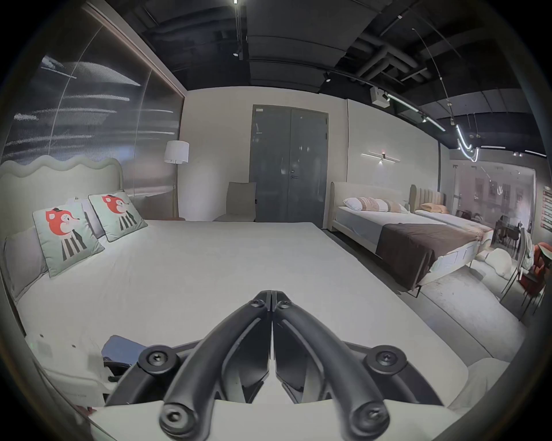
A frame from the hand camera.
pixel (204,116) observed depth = 242.4 cm
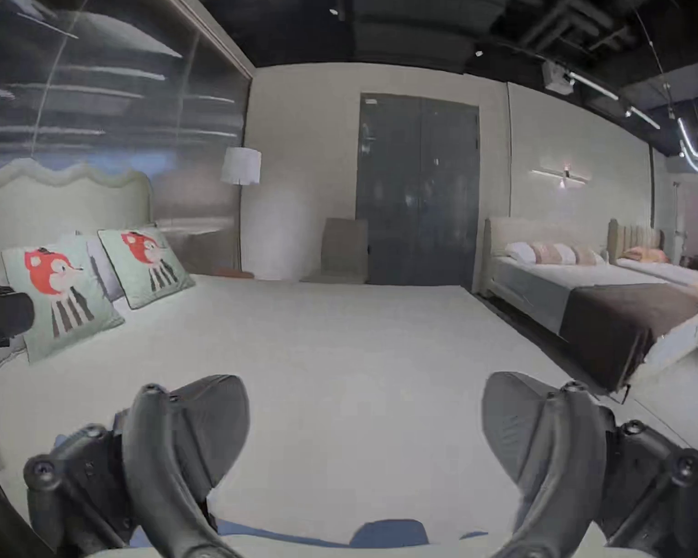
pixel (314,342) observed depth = 75.5 cm
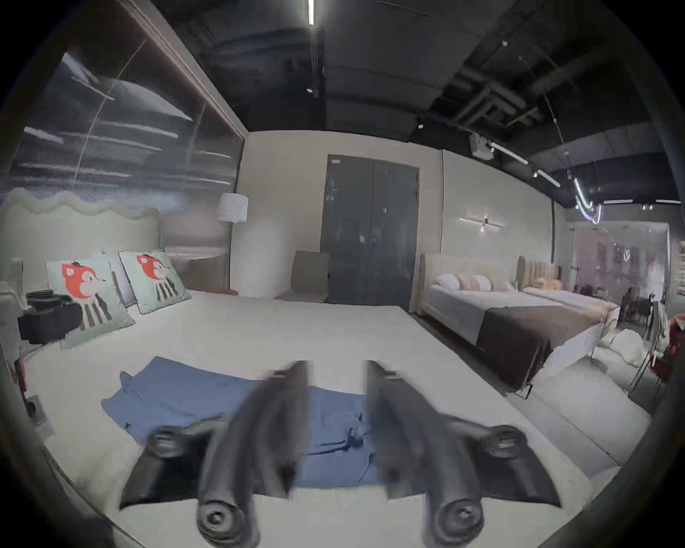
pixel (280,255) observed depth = 280.6 cm
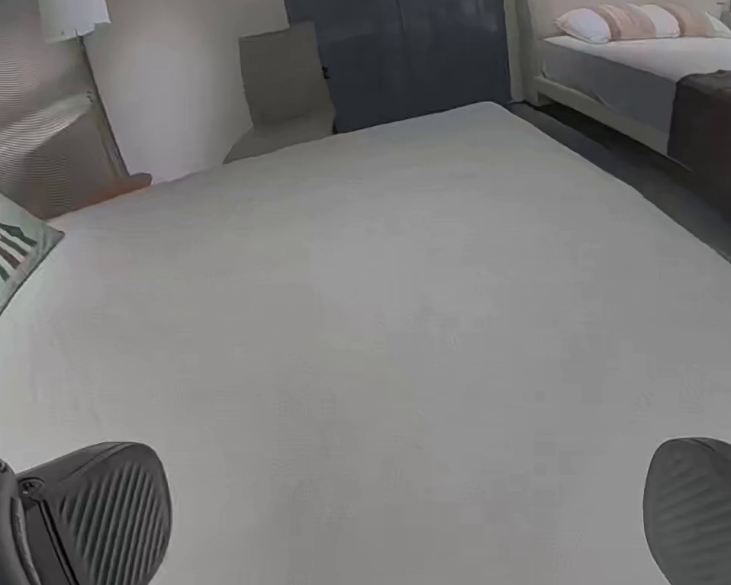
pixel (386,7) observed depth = 233.9 cm
